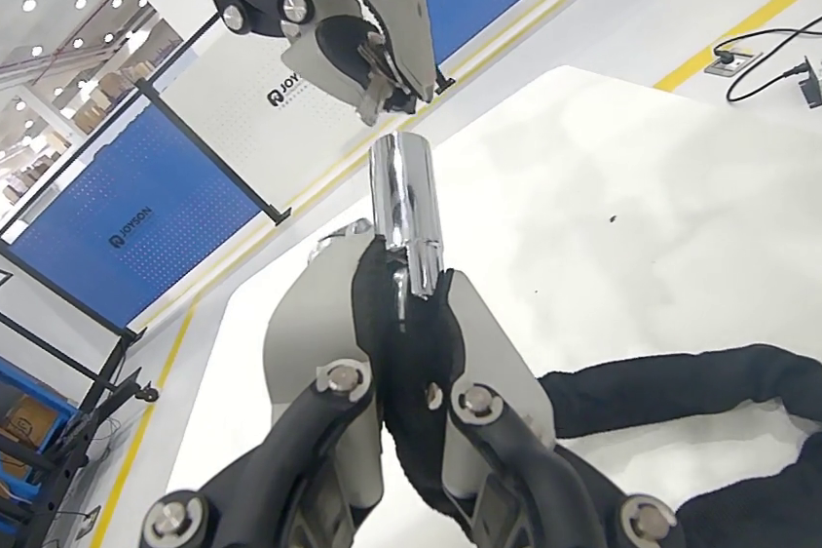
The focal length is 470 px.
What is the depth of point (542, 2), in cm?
282.3
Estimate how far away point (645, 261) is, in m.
0.302
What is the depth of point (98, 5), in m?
4.562
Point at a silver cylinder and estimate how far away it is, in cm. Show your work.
Position in the image: (404, 192)
Opposite edges: (374, 219), (438, 211)
Apparent size = sqrt((438 - 374)^2 + (219 - 211)^2) = 64 px
Actual size ≈ 1.8 cm
Depth = focal length * actual size / apparent size = 470 * 1.8 / 64 = 13.2 cm
